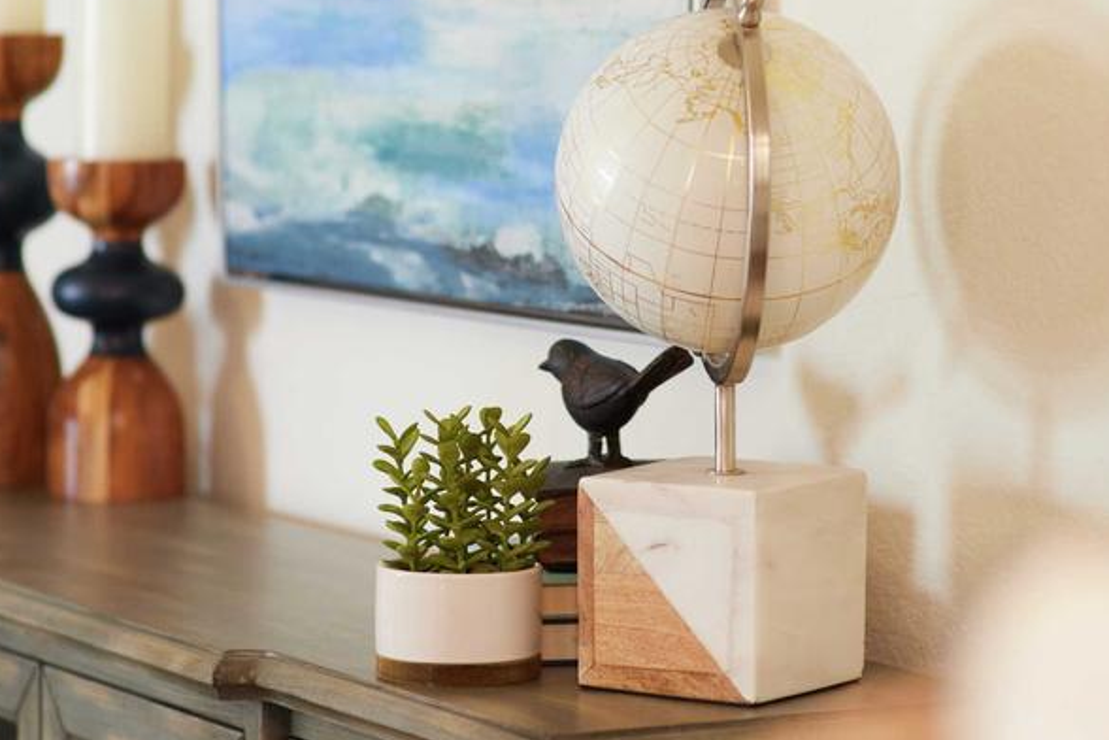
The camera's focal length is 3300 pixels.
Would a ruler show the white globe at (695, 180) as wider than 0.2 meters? no
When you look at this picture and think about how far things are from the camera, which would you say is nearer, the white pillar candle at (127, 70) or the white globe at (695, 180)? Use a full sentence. In the depth comparison of the white pillar candle at (127, 70) and the white globe at (695, 180), the closer one is the white globe.
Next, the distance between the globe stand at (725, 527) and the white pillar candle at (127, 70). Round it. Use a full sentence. A straight line from the globe stand at (725, 527) to the white pillar candle at (127, 70) would be 0.6 meters long.
